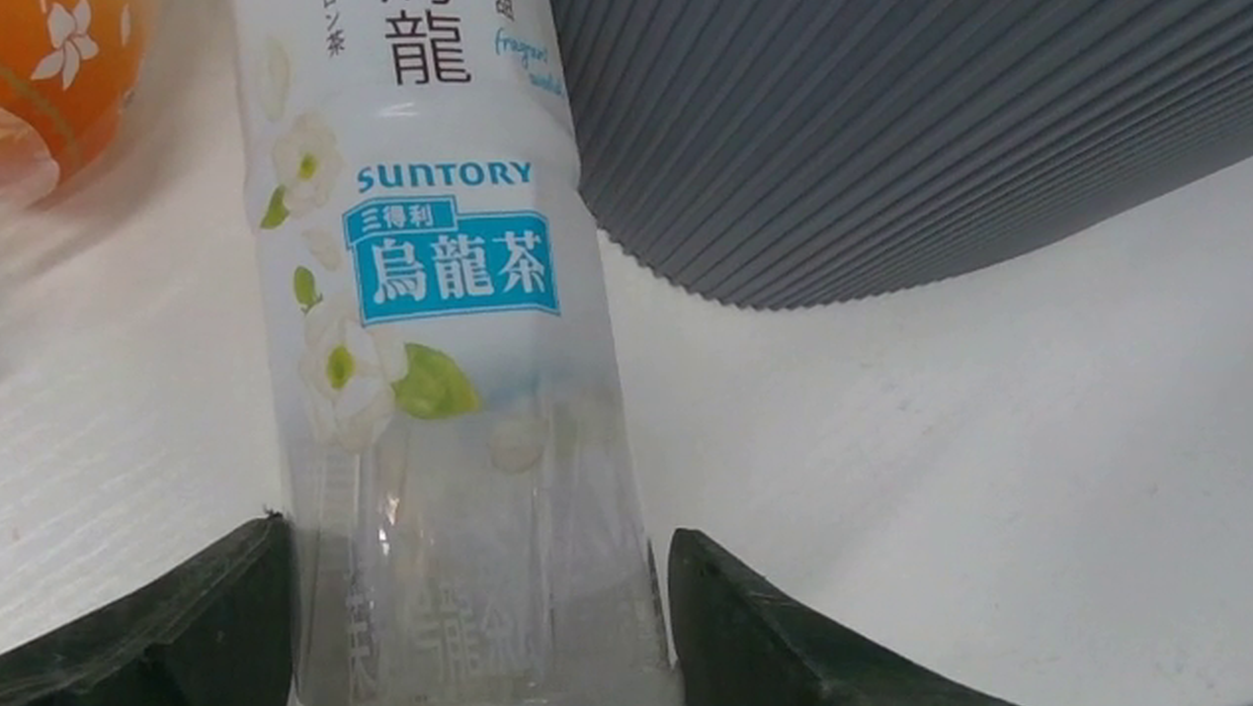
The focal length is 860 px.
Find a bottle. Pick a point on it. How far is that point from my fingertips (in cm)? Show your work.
Where the fingertips would meet: pixel (486, 540), depth ~ 14.9 cm
Bottle: pixel (487, 681), depth ~ 12.0 cm
Forward = object depth - fingertip depth = 12.0 - 14.9 = -2.9 cm
Right of the fingertips ~ 0.1 cm
Down from the fingertips ~ 1.6 cm
Straight-line distance = sqrt(forward**2 + right**2 + down**2) = sqrt((-2.9)**2 + 0.1**2 + 1.6**2) = 3.3 cm
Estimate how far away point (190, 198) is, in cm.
18.6
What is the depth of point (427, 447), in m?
0.124
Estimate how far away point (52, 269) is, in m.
0.176
